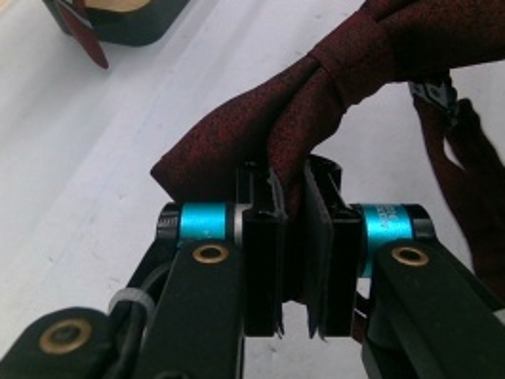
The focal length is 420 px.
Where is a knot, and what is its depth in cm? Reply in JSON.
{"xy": [351, 52], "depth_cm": 8.6}
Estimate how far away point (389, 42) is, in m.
0.09
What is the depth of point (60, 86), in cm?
29.5
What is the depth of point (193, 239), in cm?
7.7
